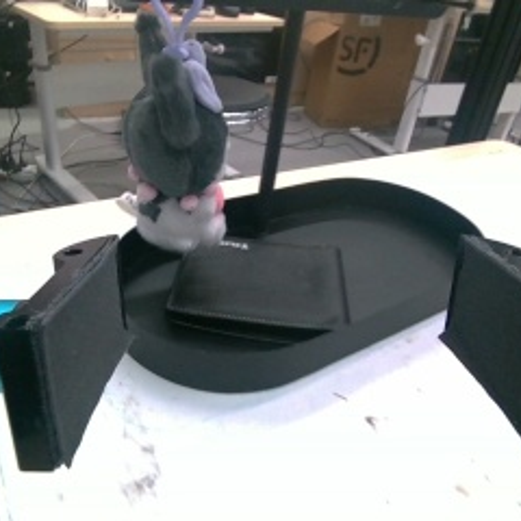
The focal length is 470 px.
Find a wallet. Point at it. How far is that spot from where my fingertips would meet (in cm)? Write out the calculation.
Where the fingertips would meet: at (285, 291), depth ≈ 11.4 cm
Wallet: at (263, 287), depth ≈ 30.4 cm
Ahead = object depth - fingertip depth = 30.4 - 11.4 = 19.0 cm
Right of the fingertips ≈ 0.2 cm
Down from the fingertips ≈ 1.0 cm
Total distance = √(ahead² + right² + down²) = √(19.0² + 0.2² + 1.0²) = 19.0 cm
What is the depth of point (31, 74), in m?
2.33
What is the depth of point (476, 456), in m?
0.23
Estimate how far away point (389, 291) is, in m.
0.34
